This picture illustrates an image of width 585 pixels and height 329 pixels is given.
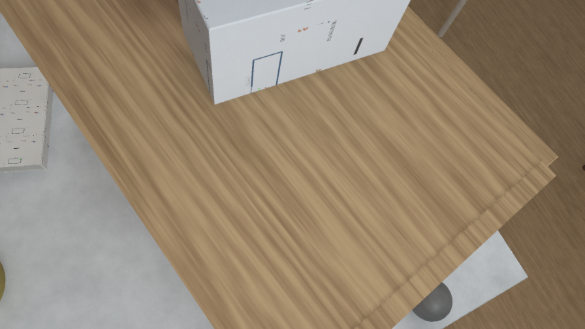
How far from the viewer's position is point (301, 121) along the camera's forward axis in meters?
0.288

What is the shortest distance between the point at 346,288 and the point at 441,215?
0.079 metres

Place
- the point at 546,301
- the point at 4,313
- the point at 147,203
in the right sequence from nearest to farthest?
the point at 147,203, the point at 4,313, the point at 546,301

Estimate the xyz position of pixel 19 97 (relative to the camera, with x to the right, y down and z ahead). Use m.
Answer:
(-0.466, -0.114, 0.735)

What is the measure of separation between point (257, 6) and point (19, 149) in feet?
2.104

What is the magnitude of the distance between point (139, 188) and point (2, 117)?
0.612 m

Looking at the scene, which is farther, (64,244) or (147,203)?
(64,244)

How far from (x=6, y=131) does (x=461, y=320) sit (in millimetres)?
1487

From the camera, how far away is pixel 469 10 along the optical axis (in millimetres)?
2108

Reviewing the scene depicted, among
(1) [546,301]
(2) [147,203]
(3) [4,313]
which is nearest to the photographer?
(2) [147,203]

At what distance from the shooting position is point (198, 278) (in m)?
0.242

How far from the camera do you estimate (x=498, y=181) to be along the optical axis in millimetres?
290

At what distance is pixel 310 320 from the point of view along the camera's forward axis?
24.1 cm

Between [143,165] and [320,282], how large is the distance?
5.02 inches

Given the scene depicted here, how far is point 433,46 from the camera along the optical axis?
0.327 meters

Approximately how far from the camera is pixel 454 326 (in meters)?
1.524

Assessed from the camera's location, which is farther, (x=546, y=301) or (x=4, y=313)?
(x=546, y=301)

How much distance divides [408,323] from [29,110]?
0.723 meters

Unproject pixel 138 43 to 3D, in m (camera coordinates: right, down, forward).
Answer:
(-0.105, -0.083, 0.295)

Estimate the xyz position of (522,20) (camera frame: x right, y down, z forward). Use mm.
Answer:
(1137, -711, 2129)

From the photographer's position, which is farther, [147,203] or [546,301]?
[546,301]

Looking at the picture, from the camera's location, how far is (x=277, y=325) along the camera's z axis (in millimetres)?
238

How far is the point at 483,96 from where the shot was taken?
0.315 metres
